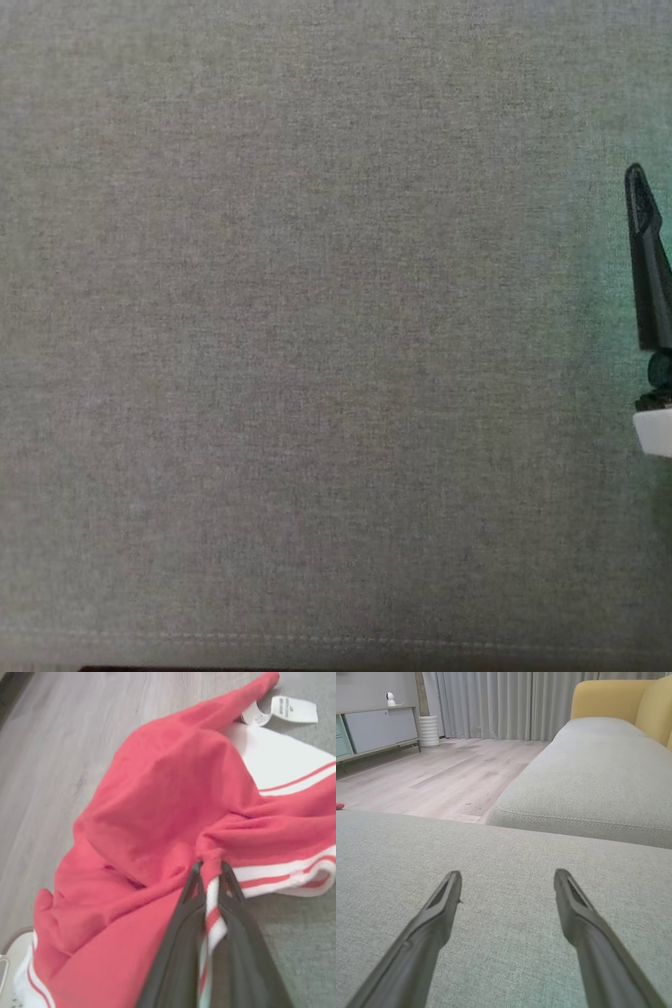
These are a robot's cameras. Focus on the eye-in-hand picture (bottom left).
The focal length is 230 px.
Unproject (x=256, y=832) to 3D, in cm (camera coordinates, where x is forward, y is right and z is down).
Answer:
(10.3, 4.1, -0.4)

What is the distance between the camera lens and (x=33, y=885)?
811 mm

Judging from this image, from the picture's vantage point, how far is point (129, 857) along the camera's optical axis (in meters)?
0.122

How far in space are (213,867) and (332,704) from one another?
14.6cm

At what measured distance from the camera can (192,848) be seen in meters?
0.121

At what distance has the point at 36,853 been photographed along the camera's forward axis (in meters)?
0.874

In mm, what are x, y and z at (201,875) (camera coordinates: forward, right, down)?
(100, 15, 16)

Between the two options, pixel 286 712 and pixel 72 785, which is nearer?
pixel 286 712

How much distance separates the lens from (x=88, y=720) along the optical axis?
43.77 inches

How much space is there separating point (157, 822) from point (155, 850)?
1.5 cm

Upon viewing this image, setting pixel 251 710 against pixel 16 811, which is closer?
pixel 251 710

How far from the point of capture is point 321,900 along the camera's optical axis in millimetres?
92

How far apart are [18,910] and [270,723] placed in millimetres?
891

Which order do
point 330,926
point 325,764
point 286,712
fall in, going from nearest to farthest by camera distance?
1. point 330,926
2. point 325,764
3. point 286,712

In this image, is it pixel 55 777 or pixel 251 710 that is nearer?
pixel 251 710

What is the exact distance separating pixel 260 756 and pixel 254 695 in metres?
0.060

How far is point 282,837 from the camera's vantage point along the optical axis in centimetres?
9.9

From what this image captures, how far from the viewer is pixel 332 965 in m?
0.080

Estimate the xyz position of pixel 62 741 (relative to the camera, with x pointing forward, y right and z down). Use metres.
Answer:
(1.134, -0.466, -0.444)

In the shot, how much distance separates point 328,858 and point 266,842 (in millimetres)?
28

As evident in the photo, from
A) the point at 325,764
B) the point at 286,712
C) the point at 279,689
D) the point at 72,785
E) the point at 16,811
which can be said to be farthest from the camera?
the point at 16,811

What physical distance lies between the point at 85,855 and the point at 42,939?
0.062m

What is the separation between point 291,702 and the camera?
0.157 metres
